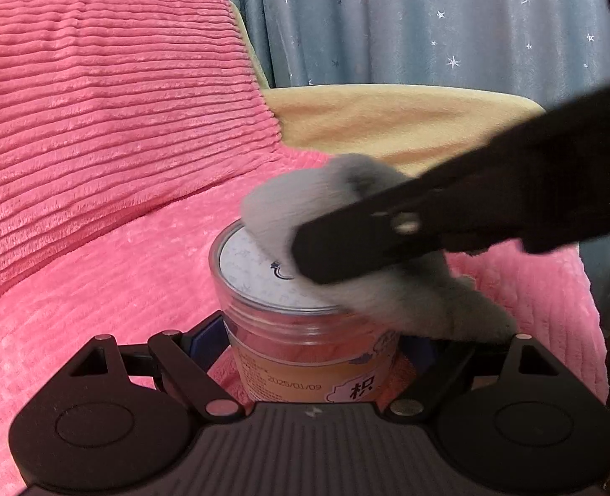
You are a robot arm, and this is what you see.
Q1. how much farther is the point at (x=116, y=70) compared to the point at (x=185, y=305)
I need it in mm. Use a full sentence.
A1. The range offset of the point at (x=116, y=70) beyond the point at (x=185, y=305) is 109 mm.

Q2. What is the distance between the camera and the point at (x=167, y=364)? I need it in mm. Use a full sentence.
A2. From the look of it, the point at (x=167, y=364) is 78 mm from the camera.

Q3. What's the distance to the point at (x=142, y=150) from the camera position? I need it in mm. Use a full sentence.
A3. Relative to the camera, the point at (x=142, y=150) sits at a depth of 383 mm.

